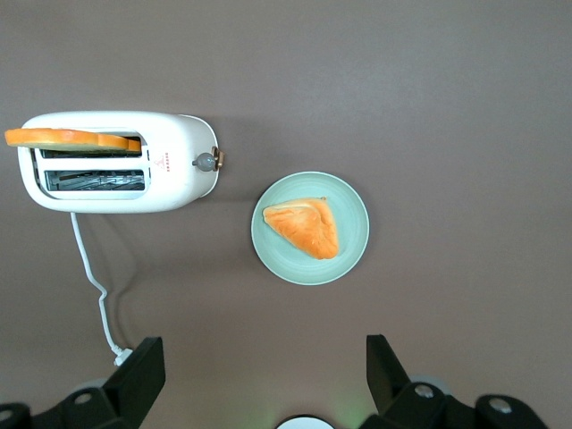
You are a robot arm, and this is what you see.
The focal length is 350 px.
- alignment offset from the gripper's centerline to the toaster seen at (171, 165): 13.9 centimeters to the left, 7.9 centimeters up
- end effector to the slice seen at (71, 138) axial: 22.2 centimeters
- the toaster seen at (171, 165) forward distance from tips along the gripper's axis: 28.4 centimeters
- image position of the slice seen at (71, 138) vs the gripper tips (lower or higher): higher
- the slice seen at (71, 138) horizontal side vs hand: left
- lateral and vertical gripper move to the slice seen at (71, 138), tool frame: 22.3 centimeters to the left, 10.8 centimeters up
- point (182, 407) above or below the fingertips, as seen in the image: below
